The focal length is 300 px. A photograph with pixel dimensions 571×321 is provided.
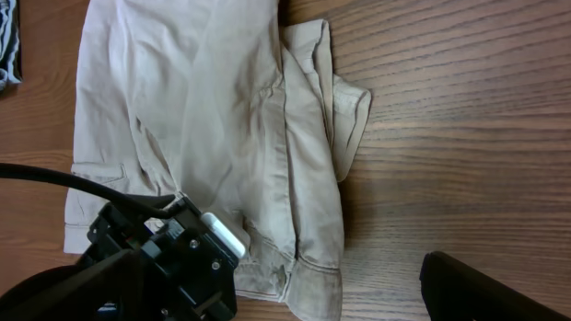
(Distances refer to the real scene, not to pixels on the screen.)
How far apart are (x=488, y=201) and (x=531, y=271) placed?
0.06 metres

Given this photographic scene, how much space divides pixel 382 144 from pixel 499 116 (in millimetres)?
93

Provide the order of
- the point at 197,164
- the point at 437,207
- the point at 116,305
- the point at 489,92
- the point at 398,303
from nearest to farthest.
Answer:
the point at 116,305 → the point at 489,92 → the point at 437,207 → the point at 398,303 → the point at 197,164

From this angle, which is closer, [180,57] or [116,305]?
[116,305]

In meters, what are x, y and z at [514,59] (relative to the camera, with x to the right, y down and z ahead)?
(0.178, -0.079, 0.233)

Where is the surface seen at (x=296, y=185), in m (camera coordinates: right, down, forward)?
(0.010, 0.023, 0.283)

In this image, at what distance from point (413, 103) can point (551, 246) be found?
0.15 metres

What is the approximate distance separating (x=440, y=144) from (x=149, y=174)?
339 mm

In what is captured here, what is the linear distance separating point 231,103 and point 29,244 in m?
0.53

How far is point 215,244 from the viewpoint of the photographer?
0.20m

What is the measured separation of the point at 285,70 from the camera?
29.7 cm

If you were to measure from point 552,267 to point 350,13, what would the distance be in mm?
270

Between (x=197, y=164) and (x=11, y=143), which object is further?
(x=11, y=143)

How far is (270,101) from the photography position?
0.975 feet

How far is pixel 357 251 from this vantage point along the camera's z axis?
0.978 feet

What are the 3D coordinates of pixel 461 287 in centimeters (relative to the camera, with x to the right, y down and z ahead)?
(4.4, 3.2, 7.5)

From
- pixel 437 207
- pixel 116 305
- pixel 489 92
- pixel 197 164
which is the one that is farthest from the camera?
pixel 197 164

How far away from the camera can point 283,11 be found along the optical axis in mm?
304

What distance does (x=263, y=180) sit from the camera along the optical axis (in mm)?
298

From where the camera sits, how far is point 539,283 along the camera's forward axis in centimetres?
24.1

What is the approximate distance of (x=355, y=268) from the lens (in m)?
0.30

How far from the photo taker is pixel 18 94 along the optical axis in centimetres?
50.9
